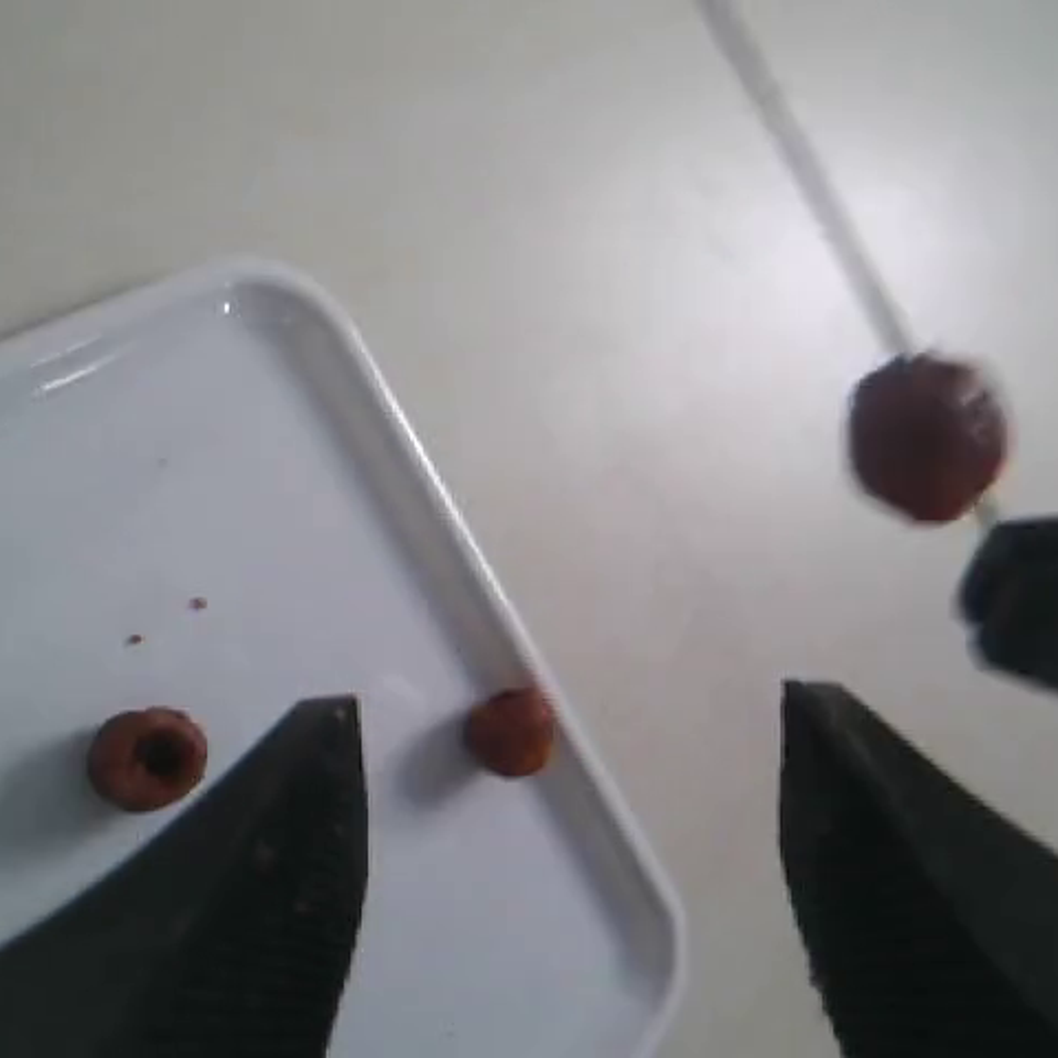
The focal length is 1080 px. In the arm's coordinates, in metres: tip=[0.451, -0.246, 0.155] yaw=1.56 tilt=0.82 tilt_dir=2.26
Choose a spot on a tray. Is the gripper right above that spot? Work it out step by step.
Tray: at (186, 468)
Going straight down, the gripper lands at: (83, 692)
Gap right in the image: about 0.021 m
Gap up in the image: about 0.055 m
Image right, in the arm's axes = (cos(yaw), sin(yaw)) = (cos(1.56), sin(1.56)) = (0.011, 1.000)
Image up, in the arm's axes = (-sin(yaw), cos(yaw)) = (-1.000, 0.011)
Move = gap right * image right + gap up * image up = 0.021 * (0.011, 1.000) + 0.055 * (-1.000, 0.011) = (-0.055, 0.022) m
Target = tip + move = (0.451, -0.246) + (-0.055, 0.022) = (0.396, -0.224) m
Length of the move = sqrt((-0.055)^2 + 0.022^2) = 0.059 m
Lined up (within 0.02 m)? 0.059 >= 0.02, so no
